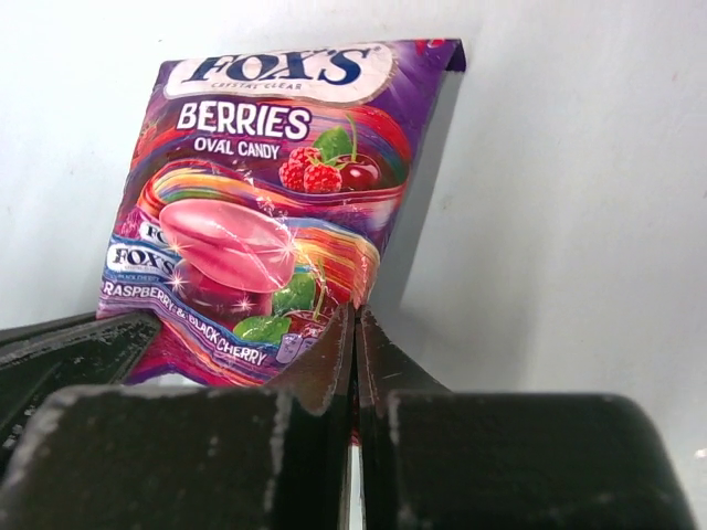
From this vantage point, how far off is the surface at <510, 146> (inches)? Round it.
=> 6 in
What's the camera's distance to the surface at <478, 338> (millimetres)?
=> 148 mm
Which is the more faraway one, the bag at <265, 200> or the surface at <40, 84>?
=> The surface at <40, 84>
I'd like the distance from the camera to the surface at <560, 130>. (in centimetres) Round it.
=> 15 cm
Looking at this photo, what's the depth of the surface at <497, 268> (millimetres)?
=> 149 mm
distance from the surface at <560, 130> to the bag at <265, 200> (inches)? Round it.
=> 4 in
